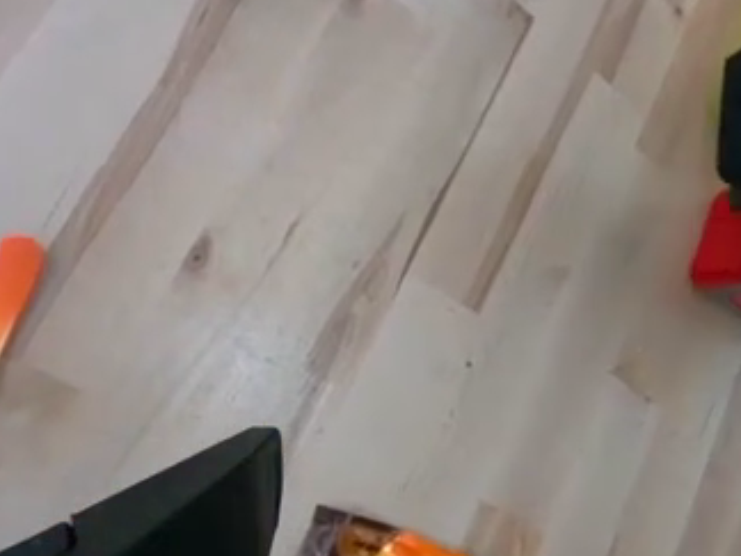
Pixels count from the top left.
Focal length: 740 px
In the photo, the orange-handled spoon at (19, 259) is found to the left of the gripper.
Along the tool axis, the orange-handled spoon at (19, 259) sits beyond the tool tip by 0.165 m.
